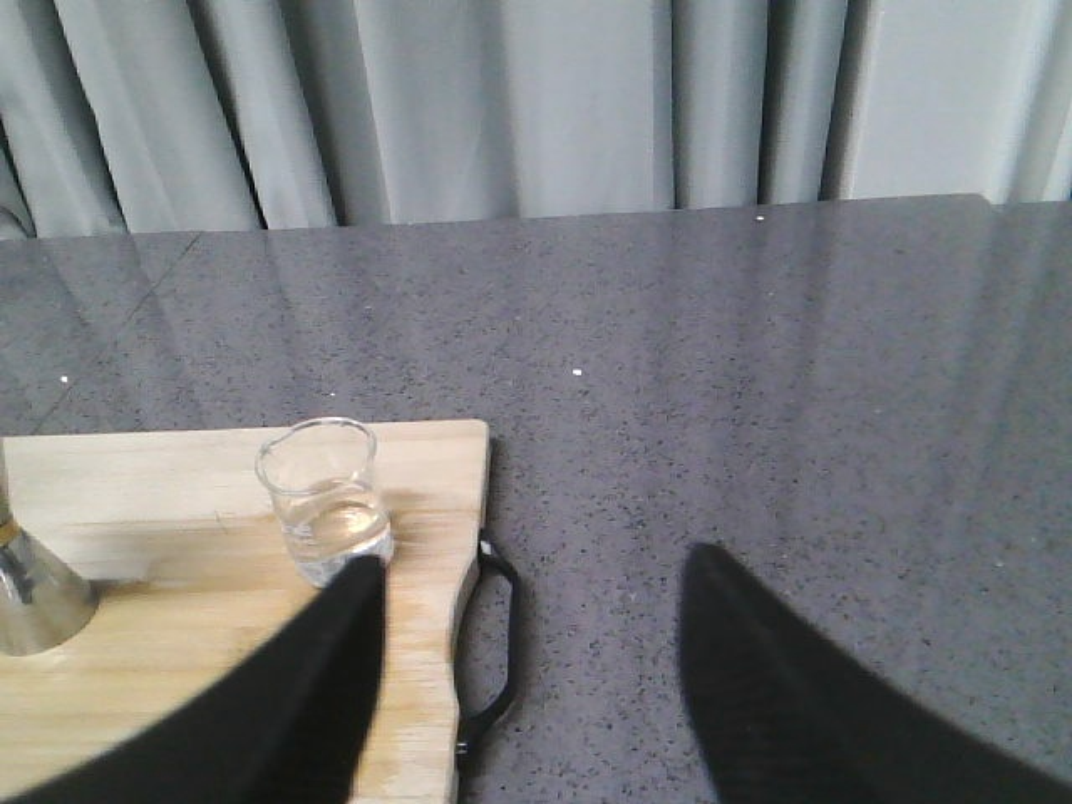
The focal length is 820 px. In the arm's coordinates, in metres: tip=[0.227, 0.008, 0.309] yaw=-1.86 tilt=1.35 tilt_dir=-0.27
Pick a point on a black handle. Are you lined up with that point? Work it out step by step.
Black handle: at (488, 644)
Where the gripper would land if it went straight down: below the image
Offset right in the image ≈ -0.043 m
Offset up in the image ≈ 0.150 m
Image right, in the arm's axes = (cos(yaw), sin(yaw)) = (cos(-1.86), sin(-1.86)) = (-0.285, -0.958)
Image up, in the arm's axes = (-sin(yaw), cos(yaw)) = (0.958, -0.285)
Move = offset right · image right + offset up · image up = -0.043 · (-0.285, -0.958) + 0.150 · (0.958, -0.285) = (0.156, -0.002) m
Goal = tip + move = (0.227, 0.008) + (0.156, -0.002) = (0.383, 0.006) m
Length of the move = √(0.156² + (-0.002)²) = 0.156 m
Lined up (within 0.02 m)? 0.156 ≥ 0.02, so no
